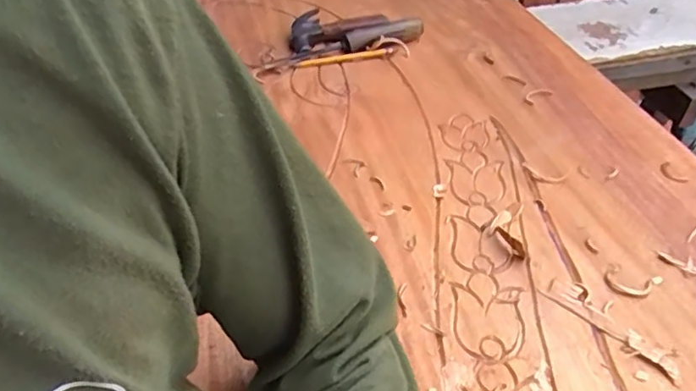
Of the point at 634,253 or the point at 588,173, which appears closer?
the point at 634,253

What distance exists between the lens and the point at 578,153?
2.219 ft

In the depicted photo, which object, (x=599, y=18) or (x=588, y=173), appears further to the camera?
(x=599, y=18)

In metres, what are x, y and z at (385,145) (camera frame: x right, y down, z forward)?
(0.045, -0.059, 0.690)

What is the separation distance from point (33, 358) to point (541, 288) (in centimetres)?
43.9

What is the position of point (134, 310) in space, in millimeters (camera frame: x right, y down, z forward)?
(-86, 46, 235)

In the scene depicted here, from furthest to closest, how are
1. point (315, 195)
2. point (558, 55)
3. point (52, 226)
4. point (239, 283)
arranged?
point (558, 55) > point (315, 195) > point (239, 283) > point (52, 226)

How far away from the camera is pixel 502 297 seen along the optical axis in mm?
529

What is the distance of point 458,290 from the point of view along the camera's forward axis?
532 millimetres

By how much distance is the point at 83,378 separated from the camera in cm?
21.6

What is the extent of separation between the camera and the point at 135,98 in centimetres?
21.8

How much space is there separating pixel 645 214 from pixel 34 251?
0.580 m

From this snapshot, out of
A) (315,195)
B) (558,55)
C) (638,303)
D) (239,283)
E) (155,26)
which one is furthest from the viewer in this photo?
(558,55)

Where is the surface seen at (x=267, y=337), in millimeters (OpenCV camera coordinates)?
(-47, 83, 343)

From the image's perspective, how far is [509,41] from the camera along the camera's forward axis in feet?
2.776

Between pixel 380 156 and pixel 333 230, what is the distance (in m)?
0.333

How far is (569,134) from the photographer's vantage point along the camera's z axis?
0.705m

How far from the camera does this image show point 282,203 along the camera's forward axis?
0.301 metres

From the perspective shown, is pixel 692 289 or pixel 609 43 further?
pixel 609 43

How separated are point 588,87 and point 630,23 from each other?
26.7 cm

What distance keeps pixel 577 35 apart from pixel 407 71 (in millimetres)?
318

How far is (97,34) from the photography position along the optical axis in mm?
207

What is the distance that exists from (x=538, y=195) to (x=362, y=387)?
0.354 m
